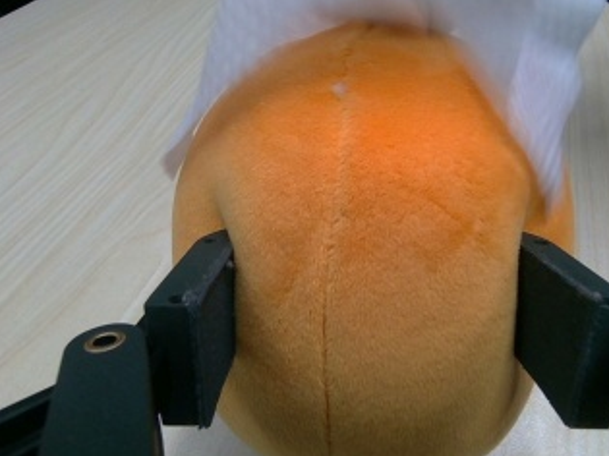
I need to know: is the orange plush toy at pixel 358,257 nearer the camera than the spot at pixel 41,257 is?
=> yes
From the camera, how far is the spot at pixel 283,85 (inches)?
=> The spot at pixel 283,85 sits about 3.2 in away.
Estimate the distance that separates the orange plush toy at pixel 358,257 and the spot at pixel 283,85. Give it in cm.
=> Roughly 3.7 cm in a straight line.
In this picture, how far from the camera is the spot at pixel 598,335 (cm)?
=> I'd say 5.8 cm.
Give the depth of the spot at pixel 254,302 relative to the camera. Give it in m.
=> The depth is 0.077 m.
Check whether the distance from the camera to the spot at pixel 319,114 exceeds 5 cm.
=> yes
